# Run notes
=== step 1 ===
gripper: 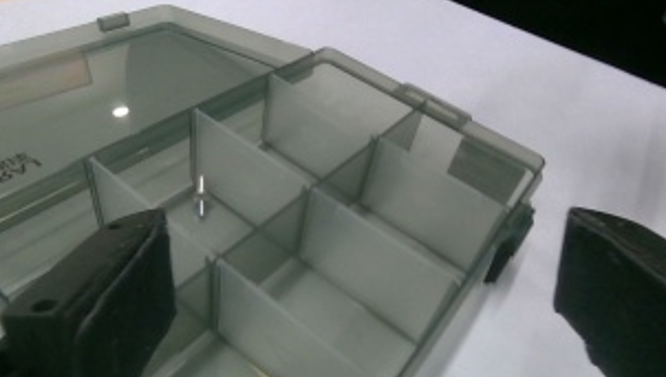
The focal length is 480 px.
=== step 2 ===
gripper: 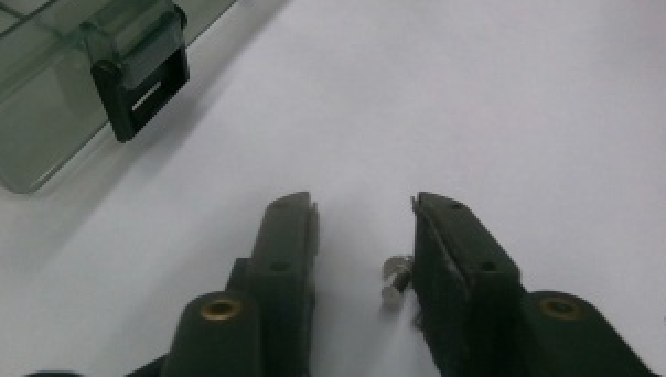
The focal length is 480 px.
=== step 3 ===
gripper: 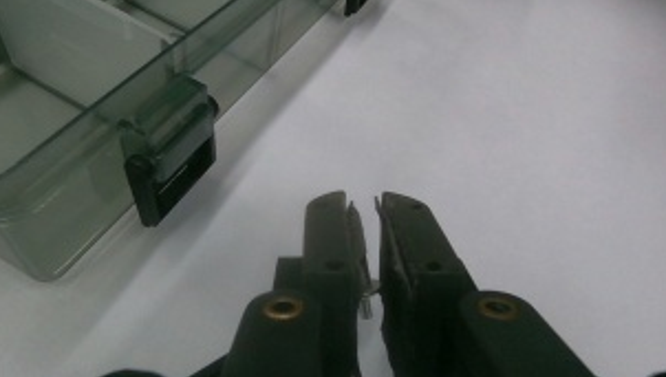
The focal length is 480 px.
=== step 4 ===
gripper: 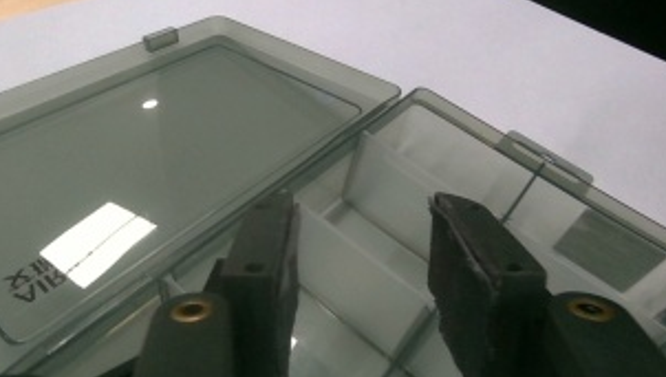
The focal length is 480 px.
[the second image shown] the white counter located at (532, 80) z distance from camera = 172 mm.
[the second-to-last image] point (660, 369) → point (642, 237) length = 46 mm.
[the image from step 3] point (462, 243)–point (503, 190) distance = 29 mm.
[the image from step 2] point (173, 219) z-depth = 115 mm.
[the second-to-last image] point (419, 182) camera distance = 152 mm.
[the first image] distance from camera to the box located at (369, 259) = 178 mm.
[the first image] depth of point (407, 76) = 345 mm.
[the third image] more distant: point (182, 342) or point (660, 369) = Point (660, 369).
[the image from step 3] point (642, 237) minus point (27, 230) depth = 73 mm.
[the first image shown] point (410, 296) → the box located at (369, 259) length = 20 mm.
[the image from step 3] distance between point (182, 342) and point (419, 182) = 85 mm.
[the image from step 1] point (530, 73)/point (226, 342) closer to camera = Point (226, 342).
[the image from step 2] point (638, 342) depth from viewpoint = 119 mm.
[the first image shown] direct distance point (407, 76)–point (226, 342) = 241 mm.
